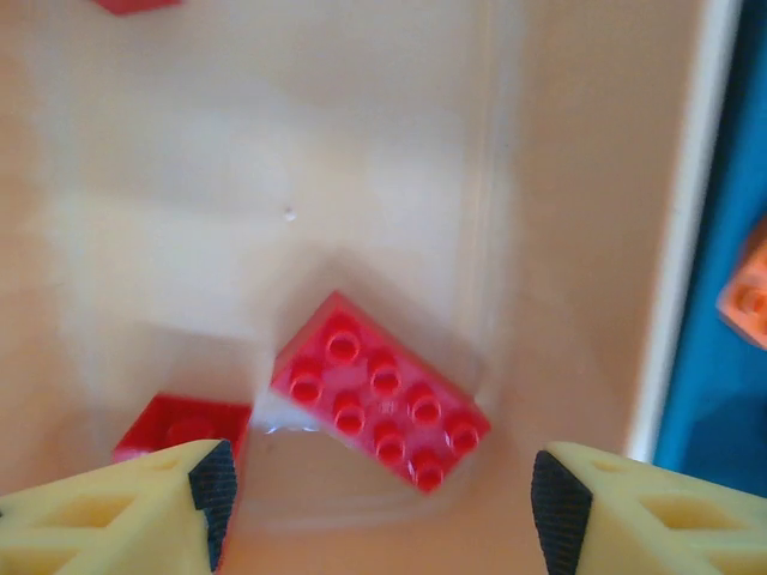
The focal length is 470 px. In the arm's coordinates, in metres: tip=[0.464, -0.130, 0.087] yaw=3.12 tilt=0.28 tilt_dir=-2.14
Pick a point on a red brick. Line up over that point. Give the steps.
Red brick: pixel (381, 393)
Spot straight below the gripper: (362, 379)
Error right in the picture ≈ 0.005 m
Error up in the picture ≈ -0.004 m
Picture right, in the arm's axes = (cos(yaw), sin(yaw)) = (cos(3.12), sin(3.12)) = (-1.000, 0.022)
Picture up, in the arm's axes = (-sin(yaw), cos(yaw)) = (-0.022, -1.000)
Move = error right * picture right + error up * picture up = 0.005 * (-1.000, 0.022) + (-0.004) * (-0.022, -1.000) = (-0.005, 0.004) m
New position = tip + move = (0.464, -0.130) + (-0.005, 0.004) = (0.459, -0.126) m
Distance to move = sqrt((-0.005)^2 + 0.004^2) = 0.006 m
Lined up to begin with (within 0.02 m)? 0.006 < 0.02, so yes
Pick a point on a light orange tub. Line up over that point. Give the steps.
Light orange tub: pixel (240, 180)
Spot straight below the gripper: (362, 379)
Error right in the picture ≈ -0.032 m
Error up in the picture ≈ 0.056 m
Picture right, in the arm's axes = (cos(yaw), sin(yaw)) = (cos(3.12), sin(3.12)) = (-1.000, 0.022)
Picture up, in the arm's axes = (-sin(yaw), cos(yaw)) = (-0.022, -1.000)
Move = error right * picture right + error up * picture up = -0.032 * (-1.000, 0.022) + 0.056 * (-0.022, -1.000) = (0.031, -0.057) m
New position = tip + move = (0.464, -0.130) + (0.031, -0.057) = (0.495, -0.187) m
Distance to move = sqrt(0.031^2 + (-0.057)^2) = 0.065 m
Lined up to begin with (within 0.02 m)? 0.065 >= 0.02, so no
